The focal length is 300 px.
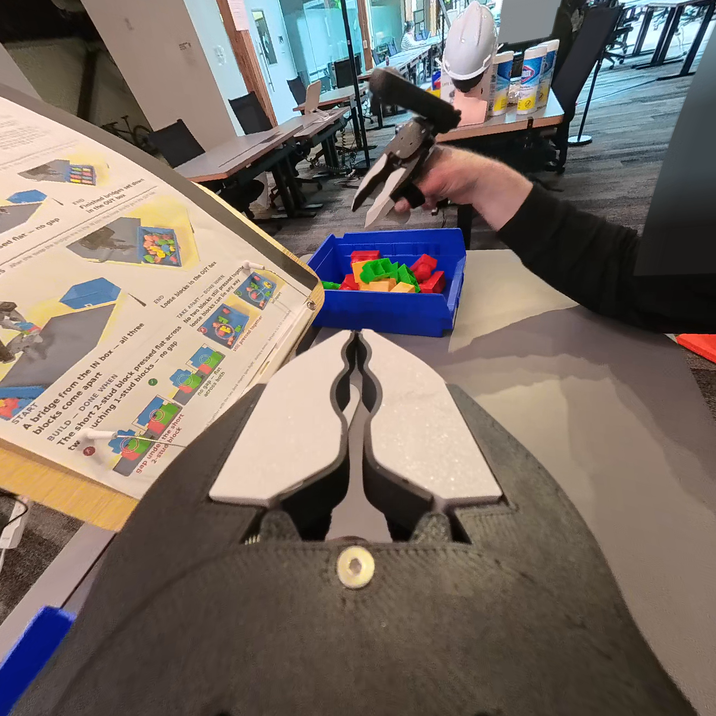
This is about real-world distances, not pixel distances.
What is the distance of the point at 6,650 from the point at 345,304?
594 millimetres

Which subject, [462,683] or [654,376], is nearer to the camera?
[462,683]

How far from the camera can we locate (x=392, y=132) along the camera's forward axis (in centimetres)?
488.8

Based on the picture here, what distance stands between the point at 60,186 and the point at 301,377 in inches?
14.59

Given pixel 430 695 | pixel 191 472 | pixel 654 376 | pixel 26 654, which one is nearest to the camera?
pixel 430 695

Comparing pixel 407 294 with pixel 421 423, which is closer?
pixel 421 423

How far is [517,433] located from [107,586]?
1.390ft

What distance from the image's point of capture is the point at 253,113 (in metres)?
3.22

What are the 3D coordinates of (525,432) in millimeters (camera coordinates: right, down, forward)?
(216, 96, 386)

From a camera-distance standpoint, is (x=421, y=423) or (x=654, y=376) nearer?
(x=421, y=423)

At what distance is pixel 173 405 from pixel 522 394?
0.42m

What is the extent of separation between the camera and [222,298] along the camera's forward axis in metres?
0.32

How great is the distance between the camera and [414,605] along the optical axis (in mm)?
45

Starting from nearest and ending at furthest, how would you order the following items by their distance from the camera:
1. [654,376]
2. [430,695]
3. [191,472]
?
[430,695], [191,472], [654,376]

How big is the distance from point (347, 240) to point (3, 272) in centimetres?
54.4

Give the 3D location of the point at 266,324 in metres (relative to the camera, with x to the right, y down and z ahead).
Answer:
(-0.104, -0.037, 0.340)

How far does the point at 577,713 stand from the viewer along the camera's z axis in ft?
0.12

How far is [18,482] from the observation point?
0.20 m

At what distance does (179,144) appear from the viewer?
2.48m

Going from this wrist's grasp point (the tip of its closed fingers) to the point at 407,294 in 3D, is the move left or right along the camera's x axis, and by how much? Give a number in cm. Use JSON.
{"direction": "right", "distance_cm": 7.7}

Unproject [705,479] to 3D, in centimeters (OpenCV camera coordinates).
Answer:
(36.5, 12.8, 31.6)

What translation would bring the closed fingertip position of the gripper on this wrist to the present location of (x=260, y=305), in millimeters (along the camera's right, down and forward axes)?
(-112, -51, 205)

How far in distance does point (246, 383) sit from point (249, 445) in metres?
0.24

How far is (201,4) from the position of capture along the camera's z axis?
483.7cm

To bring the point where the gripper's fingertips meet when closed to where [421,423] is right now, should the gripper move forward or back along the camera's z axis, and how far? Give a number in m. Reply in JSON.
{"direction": "back", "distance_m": 0.062}

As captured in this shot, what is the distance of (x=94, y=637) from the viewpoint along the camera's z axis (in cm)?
4.5

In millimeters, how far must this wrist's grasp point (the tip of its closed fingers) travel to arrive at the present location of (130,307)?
244
